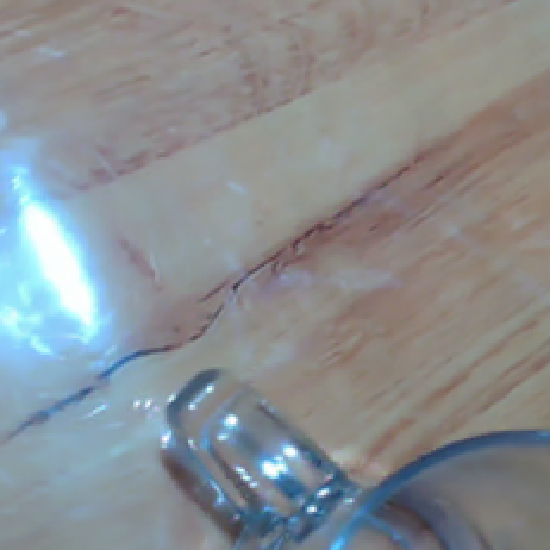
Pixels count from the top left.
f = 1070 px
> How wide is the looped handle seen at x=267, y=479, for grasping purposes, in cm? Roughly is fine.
4 centimetres
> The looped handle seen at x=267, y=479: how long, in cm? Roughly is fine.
5 centimetres
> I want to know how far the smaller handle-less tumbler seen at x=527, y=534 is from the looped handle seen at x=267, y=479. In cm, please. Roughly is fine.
8 centimetres
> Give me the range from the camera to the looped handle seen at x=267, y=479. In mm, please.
333 millimetres
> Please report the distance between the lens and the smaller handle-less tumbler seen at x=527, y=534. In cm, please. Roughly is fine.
32 centimetres
